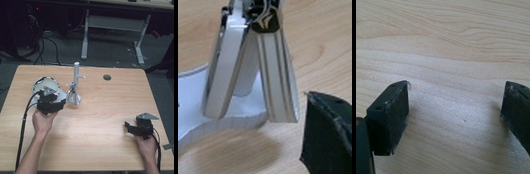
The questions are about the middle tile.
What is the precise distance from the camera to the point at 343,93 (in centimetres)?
27.5

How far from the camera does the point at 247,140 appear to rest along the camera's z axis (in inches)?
8.95

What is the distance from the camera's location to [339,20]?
33.5cm

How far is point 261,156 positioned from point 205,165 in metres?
0.039

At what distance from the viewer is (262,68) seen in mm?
187

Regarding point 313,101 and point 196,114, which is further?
point 196,114

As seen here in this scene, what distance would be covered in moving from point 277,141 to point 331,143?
14.4 centimetres

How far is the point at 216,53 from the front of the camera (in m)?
0.164

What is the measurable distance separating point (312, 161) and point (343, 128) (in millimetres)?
21

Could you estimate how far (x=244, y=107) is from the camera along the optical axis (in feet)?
0.748

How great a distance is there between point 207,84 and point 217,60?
0.021m

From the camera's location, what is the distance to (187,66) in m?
0.255

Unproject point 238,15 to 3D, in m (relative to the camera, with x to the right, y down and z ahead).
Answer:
(-0.013, -0.034, 0.158)

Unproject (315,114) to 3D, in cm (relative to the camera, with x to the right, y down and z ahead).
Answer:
(1.4, 0.8, 10.1)

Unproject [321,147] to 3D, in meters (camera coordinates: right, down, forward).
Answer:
(0.016, 0.017, 0.096)

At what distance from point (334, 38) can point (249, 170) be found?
0.526 feet

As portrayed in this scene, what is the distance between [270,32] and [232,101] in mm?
73

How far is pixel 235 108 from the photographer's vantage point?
225 mm

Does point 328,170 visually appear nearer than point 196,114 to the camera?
Yes

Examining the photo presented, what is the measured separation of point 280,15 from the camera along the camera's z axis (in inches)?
6.64
